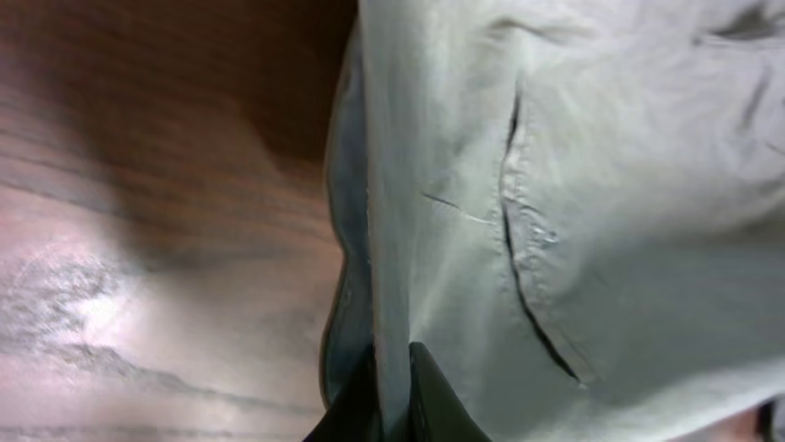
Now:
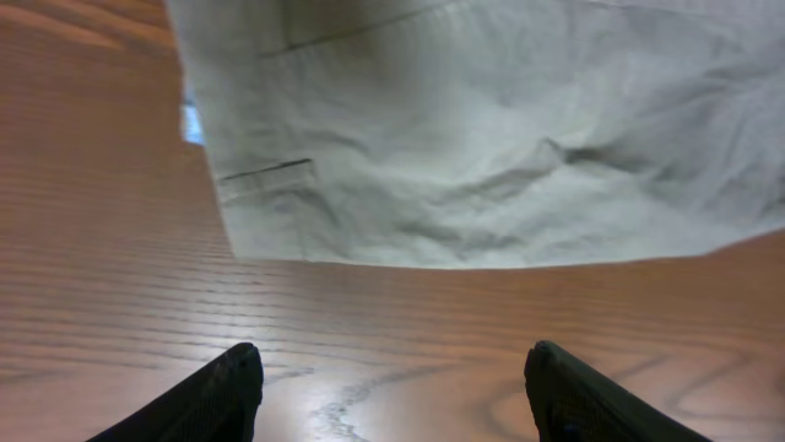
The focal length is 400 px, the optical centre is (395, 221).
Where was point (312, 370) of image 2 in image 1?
[273, 251]
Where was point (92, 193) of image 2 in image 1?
out of view
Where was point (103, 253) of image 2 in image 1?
out of view
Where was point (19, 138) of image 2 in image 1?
out of view
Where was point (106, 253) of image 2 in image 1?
out of view
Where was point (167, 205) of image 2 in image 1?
out of view
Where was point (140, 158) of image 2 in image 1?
out of view
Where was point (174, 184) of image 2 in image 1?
out of view
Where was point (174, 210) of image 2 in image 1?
out of view
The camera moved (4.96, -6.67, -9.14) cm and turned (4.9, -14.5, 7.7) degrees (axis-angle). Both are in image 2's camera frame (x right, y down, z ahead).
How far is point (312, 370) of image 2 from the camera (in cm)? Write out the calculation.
In image 1: (273, 251)
Lens distortion: small
With the camera's turn undone = (273, 251) rotated by (-4.9, 14.5, -7.7) degrees = (384, 293)
Disparity in y = 293 − 370 = -77 px
Pixels from centre = 293 − 221 = 72 px
Depth = (focal length × move down − pixels from centre × move ahead) ÷ disparity = (400 × (-6.67) − 72 × (-9.14)) ÷ (-77) = (-2668 − (-658.08)) ÷ (-77) = -2009.92 ÷ (-77) = 26.1 cm
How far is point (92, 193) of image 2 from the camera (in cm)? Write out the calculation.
In image 1: out of view, so can't triangulate
Estimated depth ≈ 21.6 cm
